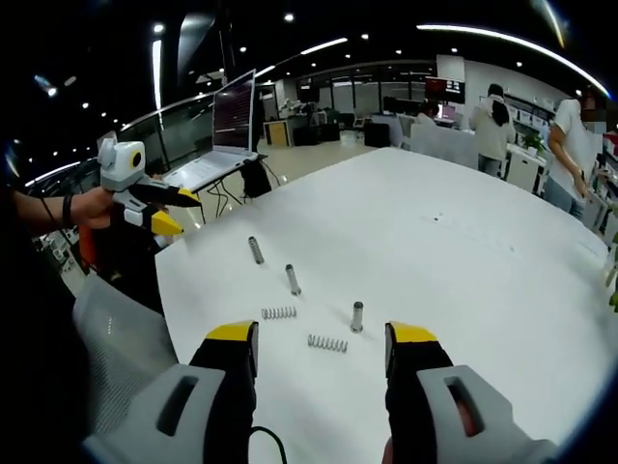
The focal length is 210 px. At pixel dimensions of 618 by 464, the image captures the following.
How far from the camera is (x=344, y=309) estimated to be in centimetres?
28.3

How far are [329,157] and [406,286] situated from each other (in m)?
3.766

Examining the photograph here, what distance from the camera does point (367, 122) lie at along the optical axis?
422.0cm

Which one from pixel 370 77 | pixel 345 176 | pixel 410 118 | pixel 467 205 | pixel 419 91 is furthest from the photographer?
pixel 370 77

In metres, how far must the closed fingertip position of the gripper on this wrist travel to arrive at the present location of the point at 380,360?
0.147

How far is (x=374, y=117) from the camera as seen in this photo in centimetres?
403.0

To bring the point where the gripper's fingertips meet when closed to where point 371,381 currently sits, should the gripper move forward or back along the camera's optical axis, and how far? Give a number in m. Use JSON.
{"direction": "forward", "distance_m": 0.066}

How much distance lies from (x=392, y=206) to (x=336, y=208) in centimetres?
14.8

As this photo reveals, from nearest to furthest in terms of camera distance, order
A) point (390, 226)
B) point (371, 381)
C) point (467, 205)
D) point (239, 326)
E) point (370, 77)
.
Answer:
point (239, 326)
point (371, 381)
point (390, 226)
point (467, 205)
point (370, 77)

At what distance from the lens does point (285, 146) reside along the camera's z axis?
4.853 m

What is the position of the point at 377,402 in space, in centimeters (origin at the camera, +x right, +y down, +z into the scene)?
(6.8, 18.8, 16.7)

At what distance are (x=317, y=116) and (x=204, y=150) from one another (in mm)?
3260

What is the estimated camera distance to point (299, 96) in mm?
4474

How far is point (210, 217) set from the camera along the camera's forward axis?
7.739ft

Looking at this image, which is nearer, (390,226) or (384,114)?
(390,226)

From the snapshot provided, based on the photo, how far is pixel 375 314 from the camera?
269mm

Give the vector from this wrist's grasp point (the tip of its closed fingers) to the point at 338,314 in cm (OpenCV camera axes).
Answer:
(2.7, 5.0, 15.1)

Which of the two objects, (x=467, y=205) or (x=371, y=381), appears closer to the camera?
(x=371, y=381)

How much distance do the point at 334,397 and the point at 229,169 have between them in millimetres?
520

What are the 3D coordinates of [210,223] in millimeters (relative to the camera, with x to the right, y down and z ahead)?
(-315, -37, 543)

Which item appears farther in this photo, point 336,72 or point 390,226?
point 336,72

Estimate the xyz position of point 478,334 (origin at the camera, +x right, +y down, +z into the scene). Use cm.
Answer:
(23.3, 14.2, 19.9)

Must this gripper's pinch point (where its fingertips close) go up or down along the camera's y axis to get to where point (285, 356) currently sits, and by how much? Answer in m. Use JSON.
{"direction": "down", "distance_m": 0.094}

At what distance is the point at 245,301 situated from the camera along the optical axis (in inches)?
12.27

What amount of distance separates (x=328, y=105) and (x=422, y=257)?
19.176ft

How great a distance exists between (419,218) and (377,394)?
0.395 m

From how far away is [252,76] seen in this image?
1.263 feet
